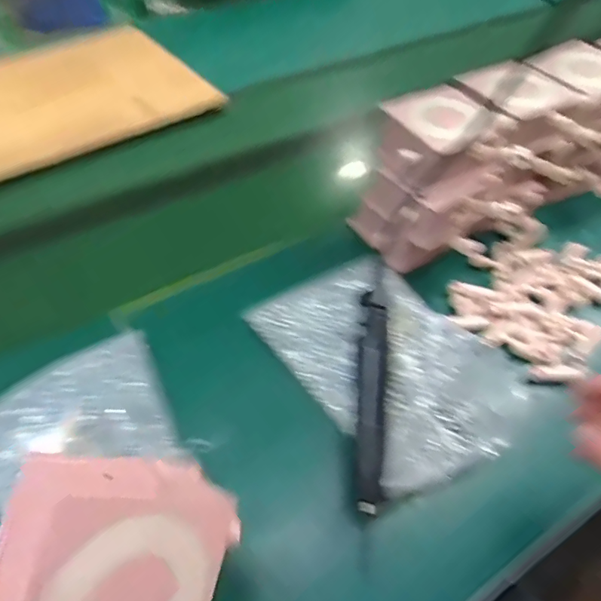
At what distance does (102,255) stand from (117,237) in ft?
0.150

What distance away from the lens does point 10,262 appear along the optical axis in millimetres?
815

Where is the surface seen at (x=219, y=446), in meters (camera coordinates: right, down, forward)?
(-0.085, 0.154, 0.479)

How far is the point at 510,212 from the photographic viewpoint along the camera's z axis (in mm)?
475

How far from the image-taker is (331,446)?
482mm

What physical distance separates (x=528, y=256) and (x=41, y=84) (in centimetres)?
83.8

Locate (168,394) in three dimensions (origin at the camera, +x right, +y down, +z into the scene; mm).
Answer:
(-141, 101, 489)

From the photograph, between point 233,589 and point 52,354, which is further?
point 52,354

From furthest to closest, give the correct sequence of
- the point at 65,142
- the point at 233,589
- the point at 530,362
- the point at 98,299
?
the point at 98,299
the point at 65,142
the point at 530,362
the point at 233,589

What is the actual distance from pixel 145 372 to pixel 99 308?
1.642ft

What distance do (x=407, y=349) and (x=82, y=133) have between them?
0.688 metres

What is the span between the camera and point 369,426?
0.414 metres

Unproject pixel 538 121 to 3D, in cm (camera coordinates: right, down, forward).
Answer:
(26.8, -20.2, 51.3)

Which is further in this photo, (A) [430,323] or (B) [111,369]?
(A) [430,323]

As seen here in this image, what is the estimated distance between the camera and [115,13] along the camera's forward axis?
1.340 meters

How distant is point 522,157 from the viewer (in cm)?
43.2

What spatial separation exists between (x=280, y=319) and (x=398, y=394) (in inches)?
6.02

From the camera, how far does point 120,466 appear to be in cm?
26.8

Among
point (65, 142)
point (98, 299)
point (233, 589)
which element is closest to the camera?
point (233, 589)

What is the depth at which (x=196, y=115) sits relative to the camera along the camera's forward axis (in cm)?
86.1

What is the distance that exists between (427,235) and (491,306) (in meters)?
0.113

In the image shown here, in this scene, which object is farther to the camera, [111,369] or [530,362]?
[530,362]

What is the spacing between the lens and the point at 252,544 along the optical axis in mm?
451
